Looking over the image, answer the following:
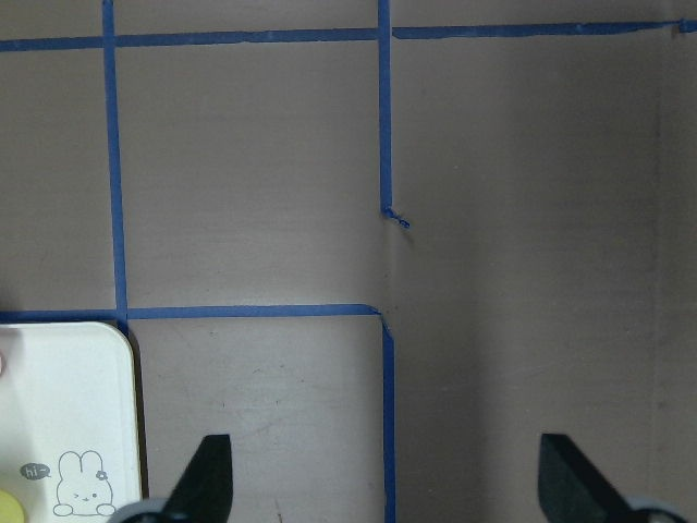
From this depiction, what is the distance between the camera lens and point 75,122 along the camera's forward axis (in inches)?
17.53

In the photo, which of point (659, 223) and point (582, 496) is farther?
point (659, 223)

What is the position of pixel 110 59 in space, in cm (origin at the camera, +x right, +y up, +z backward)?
(-21.0, 17.8, -44.0)

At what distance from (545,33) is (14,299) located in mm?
526

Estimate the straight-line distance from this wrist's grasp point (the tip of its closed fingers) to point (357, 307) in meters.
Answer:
0.29

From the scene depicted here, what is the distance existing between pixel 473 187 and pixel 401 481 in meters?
0.27

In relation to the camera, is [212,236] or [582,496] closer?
[582,496]

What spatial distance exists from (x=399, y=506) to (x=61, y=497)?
1.031 ft

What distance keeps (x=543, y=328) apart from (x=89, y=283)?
41.0 cm

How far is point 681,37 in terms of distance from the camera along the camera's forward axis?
1.414 ft

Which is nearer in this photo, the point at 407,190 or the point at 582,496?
the point at 582,496

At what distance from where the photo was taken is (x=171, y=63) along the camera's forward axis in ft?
1.44

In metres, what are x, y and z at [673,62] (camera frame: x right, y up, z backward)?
(0.278, 0.173, -0.433)

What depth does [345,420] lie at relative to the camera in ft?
1.51

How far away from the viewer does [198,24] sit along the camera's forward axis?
1.436ft

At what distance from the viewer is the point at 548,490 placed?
0.455 feet

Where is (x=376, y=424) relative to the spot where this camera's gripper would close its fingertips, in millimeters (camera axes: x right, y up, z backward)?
(10, -89, -300)

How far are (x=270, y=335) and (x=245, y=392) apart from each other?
0.191 feet

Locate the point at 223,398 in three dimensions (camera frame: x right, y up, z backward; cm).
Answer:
(-11.6, -12.3, -46.1)

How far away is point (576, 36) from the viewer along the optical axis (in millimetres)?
433

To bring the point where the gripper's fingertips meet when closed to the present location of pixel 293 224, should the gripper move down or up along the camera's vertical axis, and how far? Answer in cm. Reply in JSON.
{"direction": "up", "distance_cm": 9.2}

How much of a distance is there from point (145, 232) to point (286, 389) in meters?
0.19

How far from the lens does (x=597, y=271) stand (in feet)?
1.47

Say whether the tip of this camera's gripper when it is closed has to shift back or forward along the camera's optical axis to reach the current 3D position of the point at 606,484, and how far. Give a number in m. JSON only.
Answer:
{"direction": "back", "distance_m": 0.044}

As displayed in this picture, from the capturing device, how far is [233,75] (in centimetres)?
44.0
